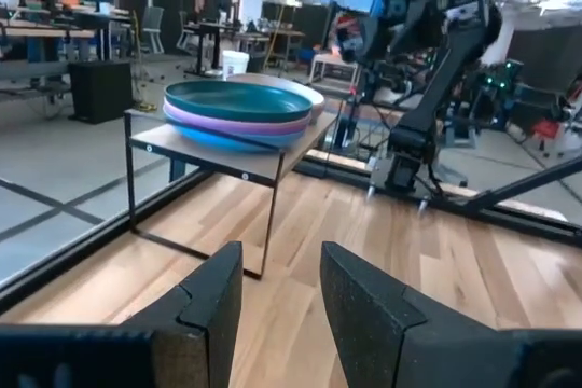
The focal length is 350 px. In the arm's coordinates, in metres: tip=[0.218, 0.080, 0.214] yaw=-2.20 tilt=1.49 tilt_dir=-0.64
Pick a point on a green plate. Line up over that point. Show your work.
Green plate: pixel (267, 100)
Going straight down, the gripper lands: below the image
Offset right in the image ≈ 0.011 m
Offset up in the image ≈ 0.437 m
Image right, in the arm's axes = (cos(yaw), sin(yaw)) = (cos(-2.20), sin(-2.20)) = (-0.589, -0.808)
Image up, in the arm's axes = (-sin(yaw), cos(yaw)) = (0.808, -0.589)
Move = offset right × image right + offset up × image up = 0.011 × (-0.589, -0.808) + 0.437 × (0.808, -0.589) = (0.347, -0.266) m
Target = tip + move = (0.218, 0.080) + (0.347, -0.266) = (0.565, -0.186) m
Distance to move = √(0.347² + (-0.266)²) = 0.437 m
Lined up before moving (within 0.02 m)? 0.437 ≥ 0.02, so no
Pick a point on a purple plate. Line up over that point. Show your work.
Purple plate: pixel (234, 127)
Going straight down, the gripper lands: below the image
Offset right in the image ≈ -0.030 m
Offset up in the image ≈ 0.295 m
Image right, in the arm's axes = (cos(yaw), sin(yaw)) = (cos(-2.20), sin(-2.20)) = (-0.589, -0.808)
Image up, in the arm's axes = (-sin(yaw), cos(yaw)) = (0.808, -0.589)
Move = offset right × image right + offset up × image up = -0.030 × (-0.589, -0.808) + 0.295 × (0.808, -0.589) = (0.256, -0.150) m
Target = tip + move = (0.218, 0.080) + (0.256, -0.150) = (0.474, -0.070) m
Distance to move = √(0.256² + (-0.150)²) = 0.297 m
Lined up before moving (within 0.02 m)? 0.297 ≥ 0.02, so no
